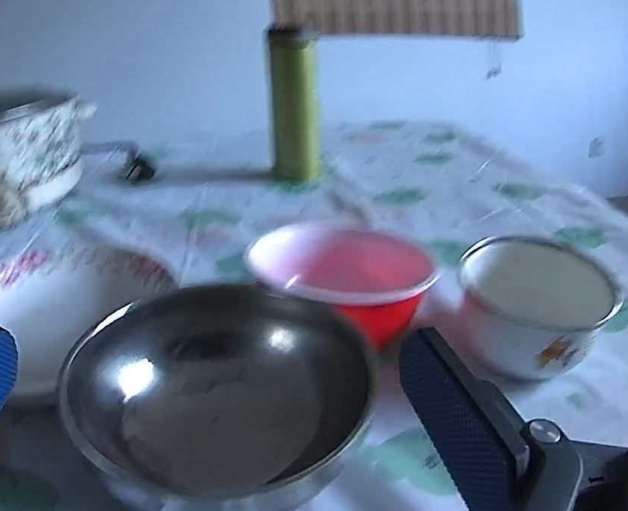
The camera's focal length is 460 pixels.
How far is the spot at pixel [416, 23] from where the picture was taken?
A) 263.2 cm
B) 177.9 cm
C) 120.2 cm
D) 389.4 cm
B) 177.9 cm
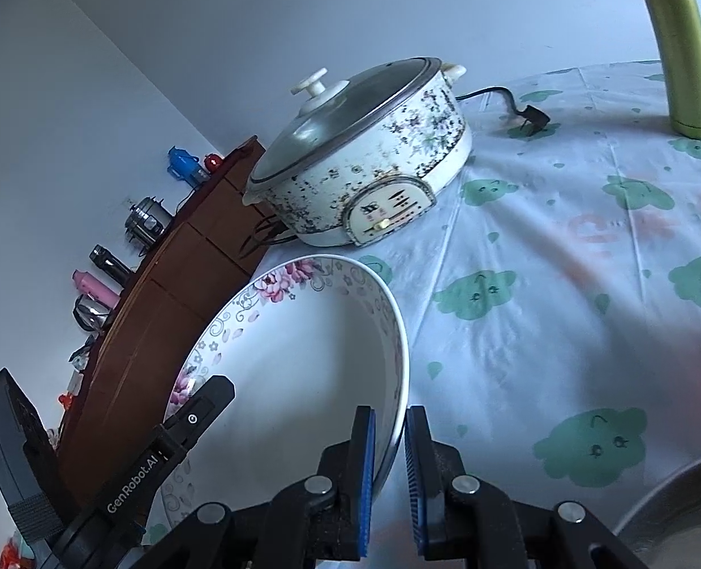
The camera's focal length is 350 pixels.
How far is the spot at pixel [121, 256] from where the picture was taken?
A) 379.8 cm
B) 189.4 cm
B) 189.4 cm
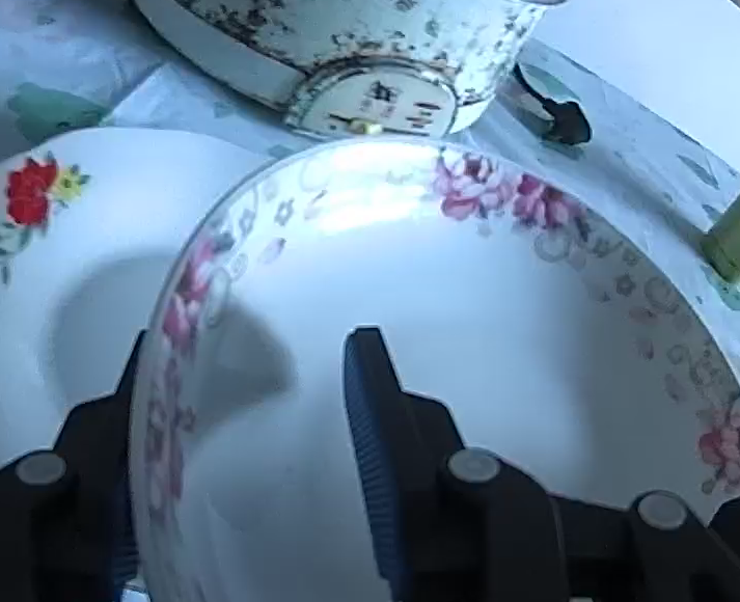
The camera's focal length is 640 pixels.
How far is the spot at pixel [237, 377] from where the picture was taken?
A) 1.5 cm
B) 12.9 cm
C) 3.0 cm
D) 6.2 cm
B) 12.9 cm
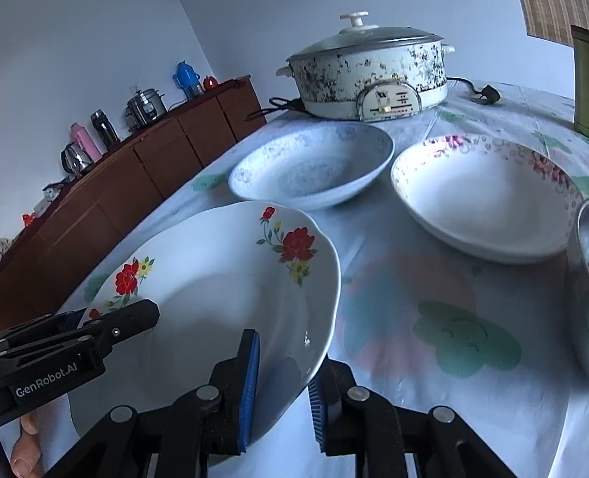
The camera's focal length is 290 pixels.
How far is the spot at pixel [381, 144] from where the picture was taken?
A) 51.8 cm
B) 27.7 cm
B) 27.7 cm
